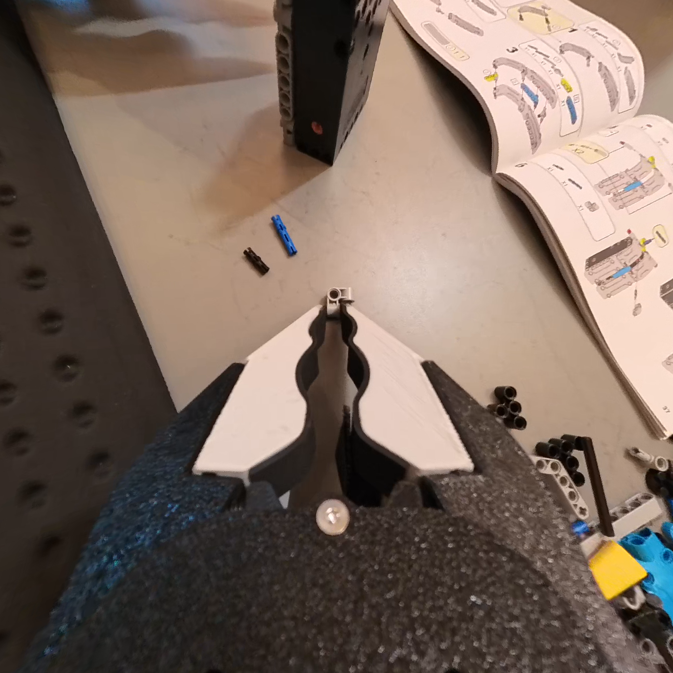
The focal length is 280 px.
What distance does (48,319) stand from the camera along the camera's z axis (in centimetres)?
12.2

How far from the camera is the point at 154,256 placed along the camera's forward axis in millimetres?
151

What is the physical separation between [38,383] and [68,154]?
0.122 m

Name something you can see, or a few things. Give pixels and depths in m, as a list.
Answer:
- blue pin (284,235): 0.157 m
- black pin (256,260): 0.152 m

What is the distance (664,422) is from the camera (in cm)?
16.1

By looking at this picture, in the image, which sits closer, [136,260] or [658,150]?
[136,260]

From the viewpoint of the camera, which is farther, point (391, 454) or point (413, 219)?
point (413, 219)

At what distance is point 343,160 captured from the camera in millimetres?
175

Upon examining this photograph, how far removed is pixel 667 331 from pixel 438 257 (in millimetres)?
148

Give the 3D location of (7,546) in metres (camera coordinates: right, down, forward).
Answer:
(-0.122, 0.078, 0.105)

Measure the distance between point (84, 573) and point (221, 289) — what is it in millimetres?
125

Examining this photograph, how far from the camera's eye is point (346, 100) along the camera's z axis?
14.0 centimetres

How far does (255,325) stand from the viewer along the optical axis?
0.151 metres

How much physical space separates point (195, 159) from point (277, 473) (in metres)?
0.179

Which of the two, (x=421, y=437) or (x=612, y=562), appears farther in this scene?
(x=612, y=562)

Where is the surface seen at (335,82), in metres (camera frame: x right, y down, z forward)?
(0.000, -0.115, 0.127)

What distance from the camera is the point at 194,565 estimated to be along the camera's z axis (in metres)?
0.045

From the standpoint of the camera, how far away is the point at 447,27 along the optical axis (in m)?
0.194
